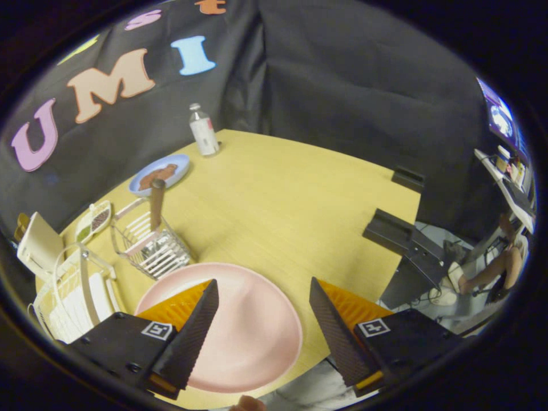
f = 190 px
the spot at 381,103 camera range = 63.7 centimetres
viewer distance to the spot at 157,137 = 67.1 centimetres
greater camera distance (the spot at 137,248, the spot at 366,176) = the spot at 366,176
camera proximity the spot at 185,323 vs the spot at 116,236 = the spot at 185,323
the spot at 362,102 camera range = 68.7 centimetres
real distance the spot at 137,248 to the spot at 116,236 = 27.0 centimetres
